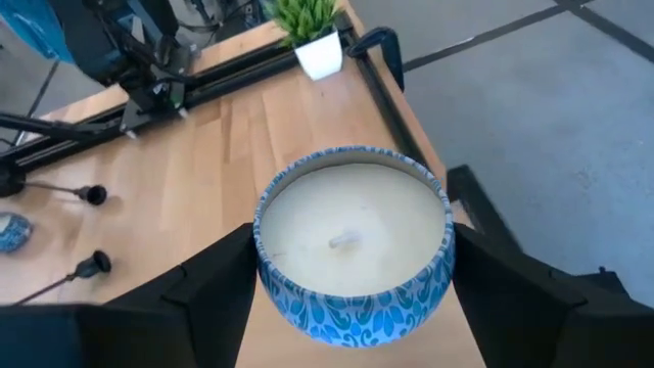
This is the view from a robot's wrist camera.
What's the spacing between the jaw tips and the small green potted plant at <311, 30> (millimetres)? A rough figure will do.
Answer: roughly 424 mm
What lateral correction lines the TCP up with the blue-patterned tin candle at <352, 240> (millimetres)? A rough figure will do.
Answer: 3 mm left
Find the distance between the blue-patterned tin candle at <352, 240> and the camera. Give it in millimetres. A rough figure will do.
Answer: roughly 97 mm
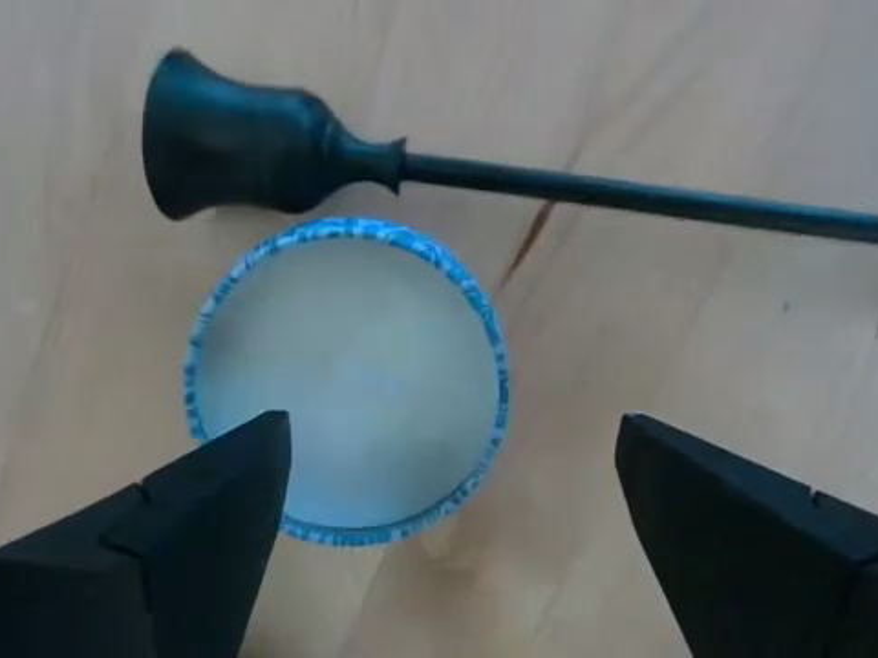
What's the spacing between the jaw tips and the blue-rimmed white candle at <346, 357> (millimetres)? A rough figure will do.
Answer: roughly 25 mm
